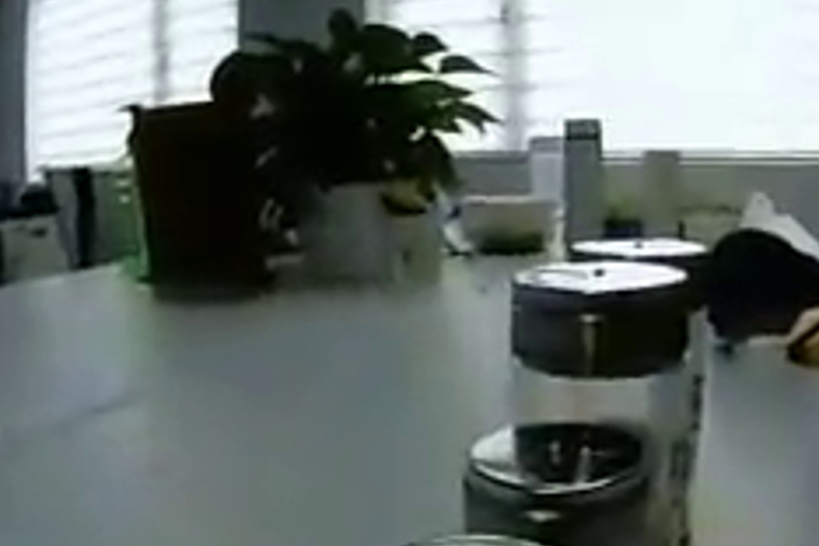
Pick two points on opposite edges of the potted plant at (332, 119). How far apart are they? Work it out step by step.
Actual size ≈ 34.5 cm
Edge pixels: (240, 50), (436, 197)
Size in pixels = √((436 - 240)² + (197 - 50)²) = 245 px
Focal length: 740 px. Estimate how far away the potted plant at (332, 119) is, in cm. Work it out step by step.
Depth = focal length · actual size / size in pixels = 740 · 34.5 / 245 = 104.2 cm
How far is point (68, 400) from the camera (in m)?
0.47
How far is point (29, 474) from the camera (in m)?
0.34
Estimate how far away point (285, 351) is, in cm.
62.2
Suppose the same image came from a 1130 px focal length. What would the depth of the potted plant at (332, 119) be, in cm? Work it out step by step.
Depth = focal length · actual size / size in pixels = 1130 · 34.5 / 245 = 159.1 cm
